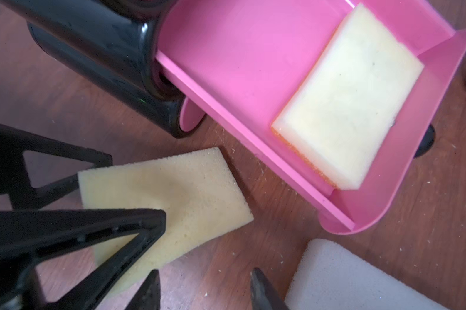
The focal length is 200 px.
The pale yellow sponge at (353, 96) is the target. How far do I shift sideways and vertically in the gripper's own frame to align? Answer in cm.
Go 10.5 cm right and 6.8 cm up.

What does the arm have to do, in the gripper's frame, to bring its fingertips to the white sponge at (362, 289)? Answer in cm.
Shift 11.0 cm right, 4.6 cm down and 2.8 cm forward.

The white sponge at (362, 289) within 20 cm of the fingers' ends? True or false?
True.

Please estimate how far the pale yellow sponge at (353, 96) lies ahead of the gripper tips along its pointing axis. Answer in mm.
The pale yellow sponge at (353, 96): 88 mm.

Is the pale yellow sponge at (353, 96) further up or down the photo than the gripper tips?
The pale yellow sponge at (353, 96) is further up in the photo.

